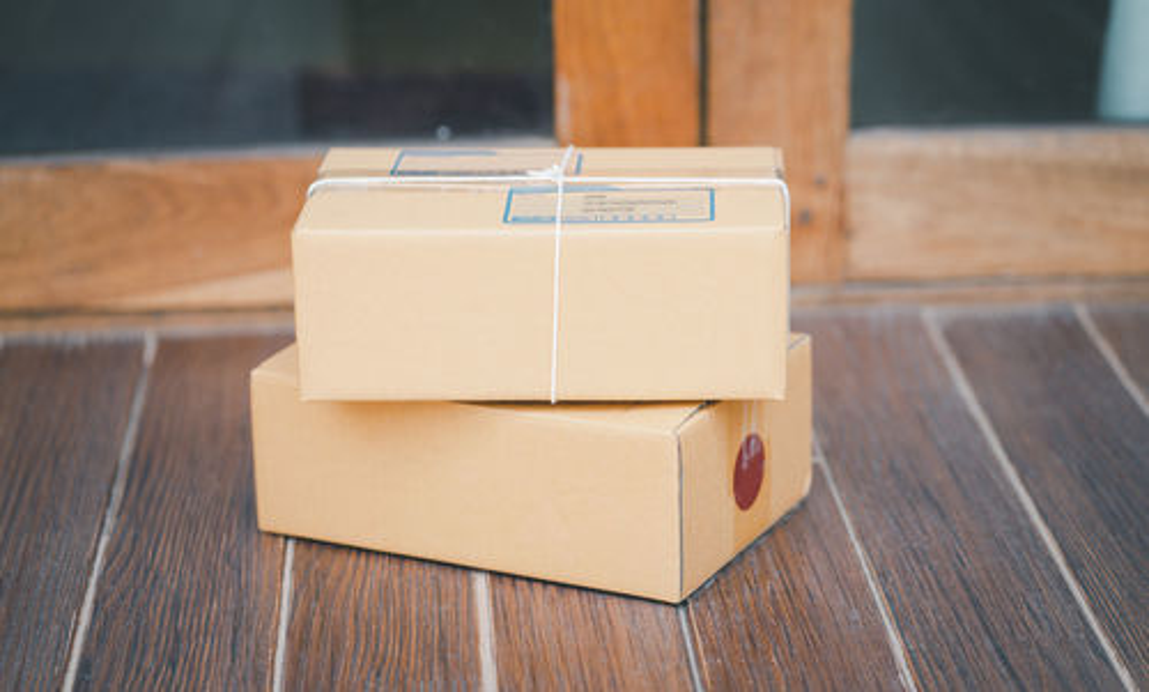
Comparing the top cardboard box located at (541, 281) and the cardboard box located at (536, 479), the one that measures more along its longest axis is the cardboard box.
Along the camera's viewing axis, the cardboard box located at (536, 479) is 104.6 centimetres out.
